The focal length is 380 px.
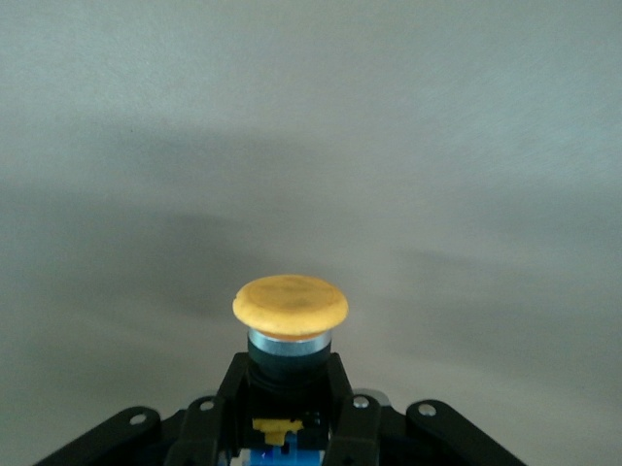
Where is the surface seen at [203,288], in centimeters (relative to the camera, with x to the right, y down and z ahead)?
(-8.4, 4.1, 28.8)

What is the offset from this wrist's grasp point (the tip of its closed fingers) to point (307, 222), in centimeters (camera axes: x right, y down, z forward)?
(0.7, -6.8, 10.2)

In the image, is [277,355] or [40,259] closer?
[277,355]

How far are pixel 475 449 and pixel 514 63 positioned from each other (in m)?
0.222

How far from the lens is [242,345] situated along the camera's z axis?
0.296 metres

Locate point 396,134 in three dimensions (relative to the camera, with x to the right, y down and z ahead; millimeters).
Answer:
(54, -65, 244)

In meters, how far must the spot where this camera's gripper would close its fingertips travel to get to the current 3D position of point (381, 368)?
0.146

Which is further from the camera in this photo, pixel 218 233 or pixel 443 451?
pixel 218 233

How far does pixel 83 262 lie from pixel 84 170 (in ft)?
0.239

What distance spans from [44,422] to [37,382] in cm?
4.3

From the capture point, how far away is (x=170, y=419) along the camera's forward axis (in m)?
0.116

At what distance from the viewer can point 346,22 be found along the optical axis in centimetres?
23.1

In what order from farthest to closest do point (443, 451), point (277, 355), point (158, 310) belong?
point (158, 310)
point (277, 355)
point (443, 451)

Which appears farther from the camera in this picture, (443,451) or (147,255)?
(147,255)

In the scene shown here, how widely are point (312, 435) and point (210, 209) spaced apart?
7.34 inches

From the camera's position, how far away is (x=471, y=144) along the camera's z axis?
241mm

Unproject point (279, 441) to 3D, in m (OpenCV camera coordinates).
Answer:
(-0.011, 0.066, 0.119)

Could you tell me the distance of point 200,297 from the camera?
29.0 centimetres

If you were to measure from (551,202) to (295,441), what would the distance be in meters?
0.221

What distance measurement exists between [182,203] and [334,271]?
12.1 cm

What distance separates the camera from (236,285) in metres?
0.284

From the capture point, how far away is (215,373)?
0.306 m

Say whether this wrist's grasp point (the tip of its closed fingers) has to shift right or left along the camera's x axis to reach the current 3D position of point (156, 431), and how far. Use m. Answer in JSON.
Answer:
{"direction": "left", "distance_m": 0.035}

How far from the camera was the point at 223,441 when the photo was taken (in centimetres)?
10.4

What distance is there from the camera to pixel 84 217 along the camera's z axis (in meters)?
0.283

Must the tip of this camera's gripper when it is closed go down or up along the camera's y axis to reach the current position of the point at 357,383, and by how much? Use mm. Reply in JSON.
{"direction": "down", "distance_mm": 57}

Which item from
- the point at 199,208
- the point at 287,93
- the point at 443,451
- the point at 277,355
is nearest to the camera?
the point at 443,451
